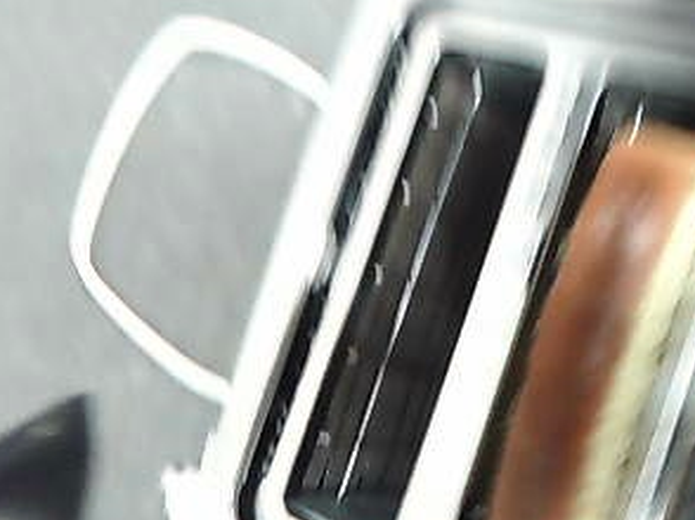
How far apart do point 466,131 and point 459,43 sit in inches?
1.35

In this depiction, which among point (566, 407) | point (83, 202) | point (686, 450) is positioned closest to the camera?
point (566, 407)

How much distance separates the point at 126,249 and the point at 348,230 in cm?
31.1

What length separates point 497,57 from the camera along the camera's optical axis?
0.30m

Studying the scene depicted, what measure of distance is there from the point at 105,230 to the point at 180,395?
113 millimetres

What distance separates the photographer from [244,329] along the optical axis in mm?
548

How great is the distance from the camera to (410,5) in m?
0.32

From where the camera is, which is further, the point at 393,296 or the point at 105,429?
the point at 105,429

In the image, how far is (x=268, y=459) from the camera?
315 millimetres

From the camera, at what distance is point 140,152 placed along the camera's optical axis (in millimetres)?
610

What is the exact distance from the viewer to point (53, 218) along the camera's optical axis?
0.64 meters

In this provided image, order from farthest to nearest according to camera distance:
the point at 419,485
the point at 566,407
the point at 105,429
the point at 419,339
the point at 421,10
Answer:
the point at 105,429
the point at 419,339
the point at 421,10
the point at 419,485
the point at 566,407

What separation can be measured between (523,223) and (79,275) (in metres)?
0.39

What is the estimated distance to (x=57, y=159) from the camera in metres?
0.64

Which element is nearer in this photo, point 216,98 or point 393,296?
point 393,296

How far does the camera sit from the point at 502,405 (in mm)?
283

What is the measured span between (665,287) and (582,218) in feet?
0.09

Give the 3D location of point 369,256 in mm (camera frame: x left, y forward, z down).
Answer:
(-7, 315, -1)

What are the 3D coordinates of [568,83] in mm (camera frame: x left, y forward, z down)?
(-60, 286, -48)

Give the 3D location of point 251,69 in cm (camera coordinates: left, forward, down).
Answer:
(5.2, 57.7, -10.3)

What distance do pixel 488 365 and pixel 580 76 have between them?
0.266 ft

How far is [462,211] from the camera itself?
34.1 cm

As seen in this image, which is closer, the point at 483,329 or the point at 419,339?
the point at 483,329
